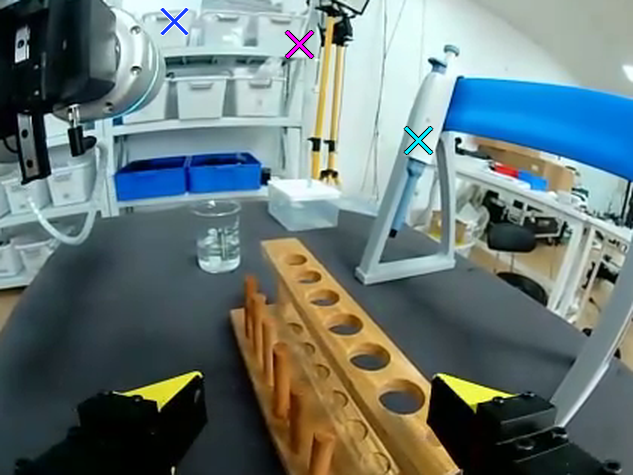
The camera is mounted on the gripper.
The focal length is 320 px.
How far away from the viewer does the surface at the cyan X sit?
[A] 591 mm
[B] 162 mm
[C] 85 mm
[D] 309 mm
D

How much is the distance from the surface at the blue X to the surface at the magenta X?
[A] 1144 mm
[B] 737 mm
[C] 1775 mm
B

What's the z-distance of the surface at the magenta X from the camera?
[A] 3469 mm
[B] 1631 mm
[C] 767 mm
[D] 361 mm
B

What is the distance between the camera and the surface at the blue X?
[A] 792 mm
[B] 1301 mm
B

